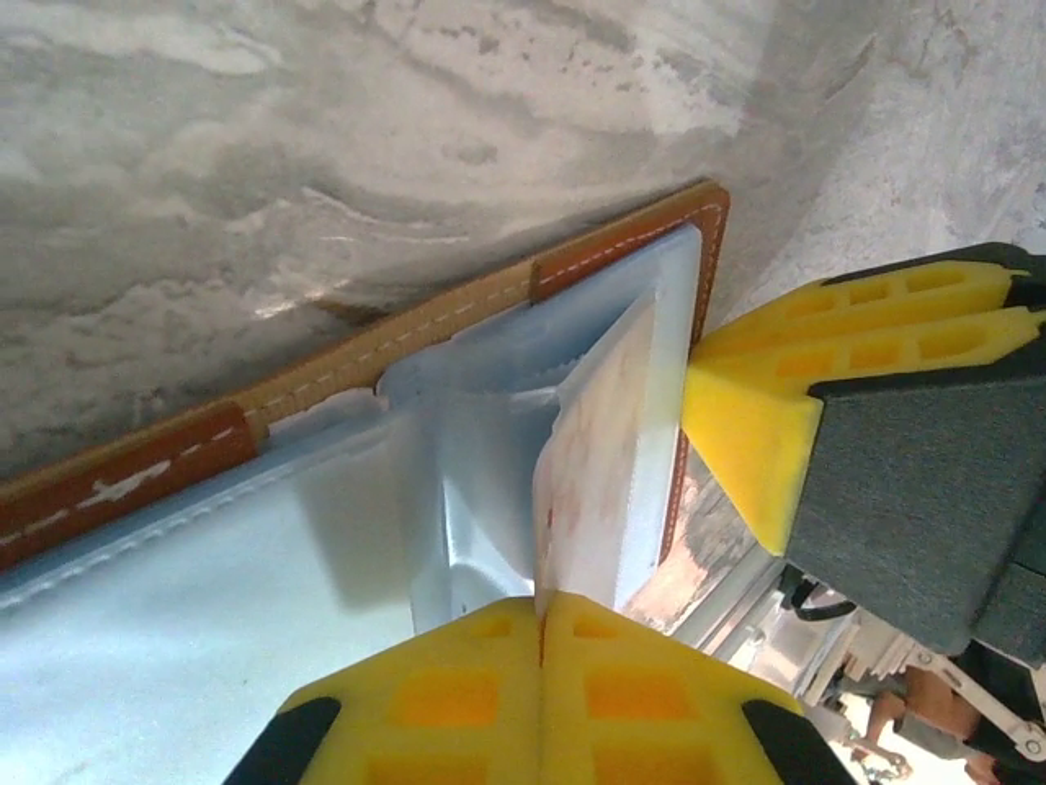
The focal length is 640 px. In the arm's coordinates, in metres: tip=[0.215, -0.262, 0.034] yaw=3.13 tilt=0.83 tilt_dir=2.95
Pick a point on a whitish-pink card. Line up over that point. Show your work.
Whitish-pink card: at (597, 442)
Going straight down, the gripper lands at: (430, 547)
Offset right in the picture ≈ 0.023 m
Offset up in the picture ≈ 0.017 m
Picture right, in the arm's axes = (cos(yaw), sin(yaw)) = (cos(3.13), sin(3.13)) = (-1.000, 0.012)
Picture up, in the arm's axes = (-sin(yaw), cos(yaw)) = (-0.012, -1.000)
Move = offset right × picture right + offset up × picture up = 0.023 × (-1.000, 0.012) + 0.017 × (-0.012, -1.000) = (-0.023, -0.017) m
New position = tip + move = (0.215, -0.262) + (-0.023, -0.017) = (0.192, -0.279) m
Length of the move = √((-0.023)² + (-0.017)²) = 0.029 m
Lined up before the move (within 0.02 m)? 0.029 ≥ 0.02, so no
